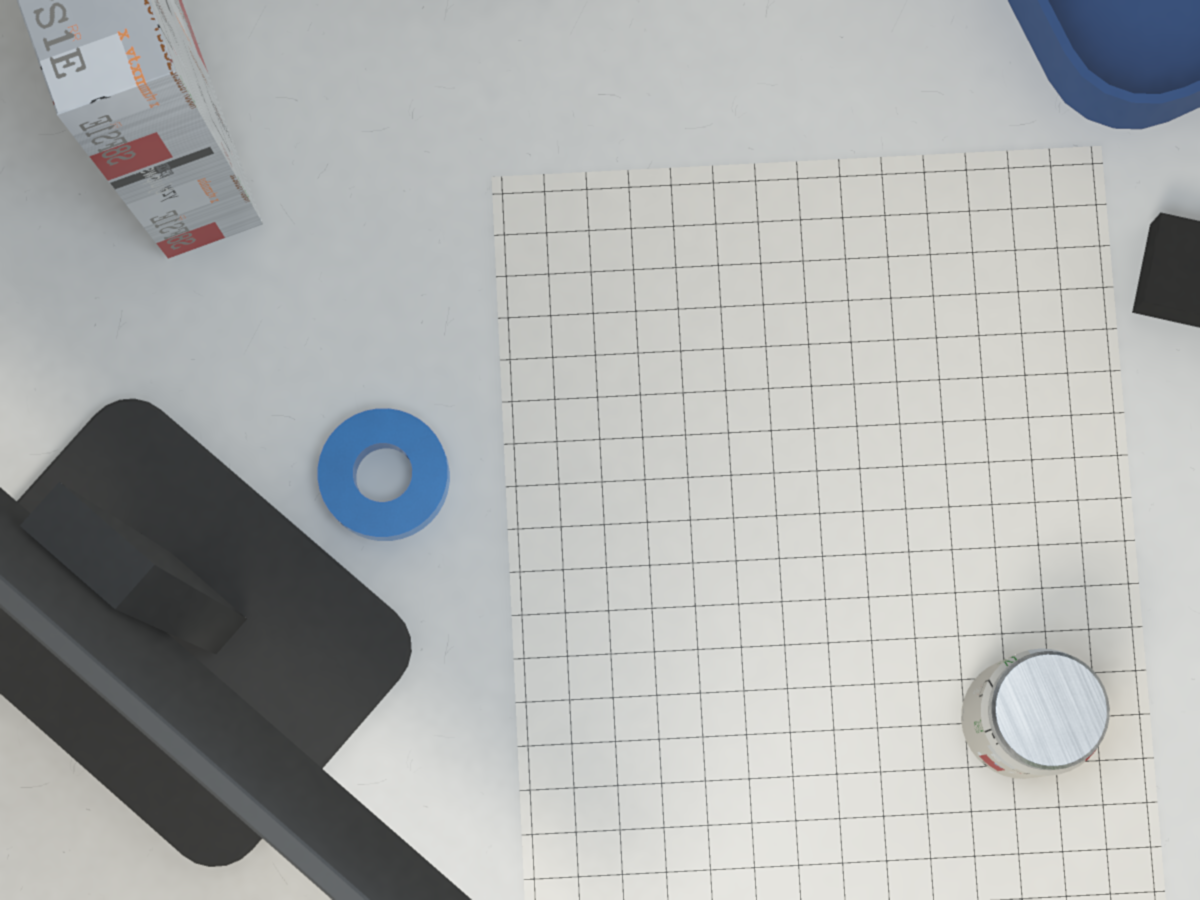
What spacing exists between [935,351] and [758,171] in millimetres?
140

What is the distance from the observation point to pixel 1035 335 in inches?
52.76

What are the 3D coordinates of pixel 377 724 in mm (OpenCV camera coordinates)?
(-119, 147, 1310)

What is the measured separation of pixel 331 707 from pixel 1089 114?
20.71 inches

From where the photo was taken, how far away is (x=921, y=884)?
50.97 inches

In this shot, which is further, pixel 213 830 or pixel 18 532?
pixel 213 830

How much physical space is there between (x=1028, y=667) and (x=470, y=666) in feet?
0.98

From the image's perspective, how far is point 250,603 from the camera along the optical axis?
1.31 meters

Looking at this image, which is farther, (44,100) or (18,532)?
(44,100)

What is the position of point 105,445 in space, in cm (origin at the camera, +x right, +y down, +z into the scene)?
(-26.7, -0.2, 132.4)

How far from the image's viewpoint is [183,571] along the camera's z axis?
3.994ft

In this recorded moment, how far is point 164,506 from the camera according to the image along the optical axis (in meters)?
1.32

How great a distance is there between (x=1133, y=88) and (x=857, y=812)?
1.406 ft

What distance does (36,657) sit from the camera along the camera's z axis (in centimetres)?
130.6

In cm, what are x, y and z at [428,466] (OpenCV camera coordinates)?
(-9.2, 0.9, 131.2)

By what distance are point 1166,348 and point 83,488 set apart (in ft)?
1.95

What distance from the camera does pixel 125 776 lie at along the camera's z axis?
4.253 feet

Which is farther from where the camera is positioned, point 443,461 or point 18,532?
point 443,461

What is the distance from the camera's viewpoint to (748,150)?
1.36 metres

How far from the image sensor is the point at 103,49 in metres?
1.08

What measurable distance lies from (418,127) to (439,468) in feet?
0.64
